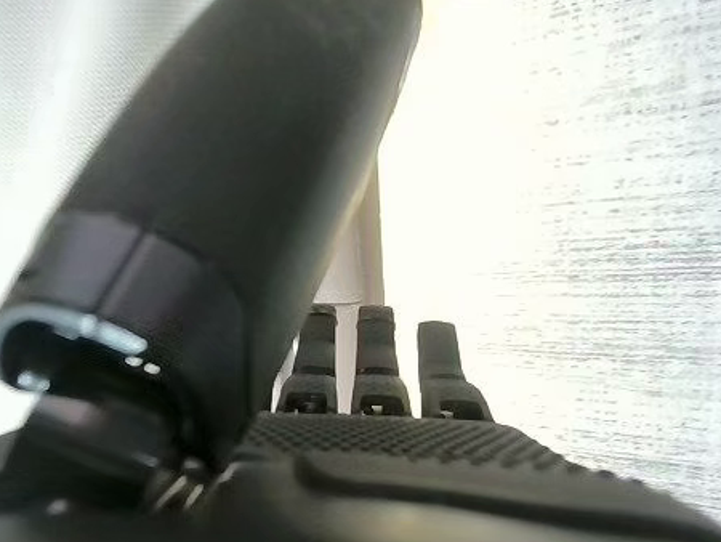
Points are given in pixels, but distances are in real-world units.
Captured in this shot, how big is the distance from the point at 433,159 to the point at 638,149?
0.221 metres

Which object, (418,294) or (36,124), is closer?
(36,124)

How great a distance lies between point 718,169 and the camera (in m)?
0.562

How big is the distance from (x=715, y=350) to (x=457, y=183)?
14.17 inches

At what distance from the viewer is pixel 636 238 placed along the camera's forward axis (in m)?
0.610

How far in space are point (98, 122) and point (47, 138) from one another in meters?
0.042

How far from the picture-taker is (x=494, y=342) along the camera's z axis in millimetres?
723

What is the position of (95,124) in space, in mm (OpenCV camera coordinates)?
(-210, -117, 367)

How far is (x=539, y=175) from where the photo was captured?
2.043ft

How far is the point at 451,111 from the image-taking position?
63.2cm

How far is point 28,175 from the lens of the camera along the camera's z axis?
0.367 meters

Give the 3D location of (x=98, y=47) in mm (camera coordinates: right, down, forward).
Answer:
(-199, -170, 354)

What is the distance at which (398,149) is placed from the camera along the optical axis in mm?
670

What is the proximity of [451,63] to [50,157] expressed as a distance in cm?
45.9

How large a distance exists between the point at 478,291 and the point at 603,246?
0.514 ft

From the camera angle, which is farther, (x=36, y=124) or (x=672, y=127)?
(x=672, y=127)

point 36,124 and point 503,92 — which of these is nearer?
point 36,124

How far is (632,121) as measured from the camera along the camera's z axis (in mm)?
571

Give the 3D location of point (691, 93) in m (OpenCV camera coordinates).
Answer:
(0.331, -0.179, 0.545)

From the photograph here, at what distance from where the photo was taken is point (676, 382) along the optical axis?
658 millimetres

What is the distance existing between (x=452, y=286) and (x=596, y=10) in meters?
0.353
